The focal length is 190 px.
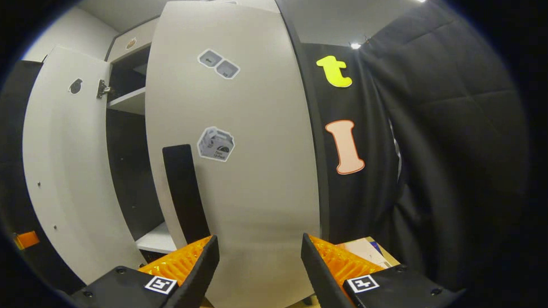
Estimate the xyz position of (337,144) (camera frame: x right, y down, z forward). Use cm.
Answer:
(33.4, -5.6, 90.4)

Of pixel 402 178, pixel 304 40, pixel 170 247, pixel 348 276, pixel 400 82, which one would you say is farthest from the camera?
pixel 304 40

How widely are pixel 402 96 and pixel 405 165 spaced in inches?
16.97

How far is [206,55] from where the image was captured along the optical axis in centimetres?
25.5

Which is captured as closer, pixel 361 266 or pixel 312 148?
pixel 361 266

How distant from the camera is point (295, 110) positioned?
293 millimetres

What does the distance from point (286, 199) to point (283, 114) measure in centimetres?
16.3

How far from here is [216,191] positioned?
267 mm

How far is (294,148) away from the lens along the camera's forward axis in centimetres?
29.5

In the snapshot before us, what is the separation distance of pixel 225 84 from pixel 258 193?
0.214 m

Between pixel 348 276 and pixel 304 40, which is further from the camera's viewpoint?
pixel 304 40

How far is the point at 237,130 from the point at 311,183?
0.528 feet

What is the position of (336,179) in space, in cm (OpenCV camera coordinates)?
(32.5, 14.5, 87.6)

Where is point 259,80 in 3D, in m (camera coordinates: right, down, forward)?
(-0.022, -0.143, 0.280)

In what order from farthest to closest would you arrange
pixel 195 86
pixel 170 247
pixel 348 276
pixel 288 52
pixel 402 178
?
pixel 402 178 > pixel 170 247 > pixel 288 52 > pixel 195 86 > pixel 348 276

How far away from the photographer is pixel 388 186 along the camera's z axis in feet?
2.886

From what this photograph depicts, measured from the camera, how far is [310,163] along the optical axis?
301 mm

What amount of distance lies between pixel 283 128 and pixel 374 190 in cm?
86.6

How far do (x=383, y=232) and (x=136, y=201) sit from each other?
1.252 m

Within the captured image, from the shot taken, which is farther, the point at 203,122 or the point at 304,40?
the point at 304,40

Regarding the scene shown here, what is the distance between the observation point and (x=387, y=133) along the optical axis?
90.7 centimetres

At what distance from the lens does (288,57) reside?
0.290 m

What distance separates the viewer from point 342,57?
3.363 feet
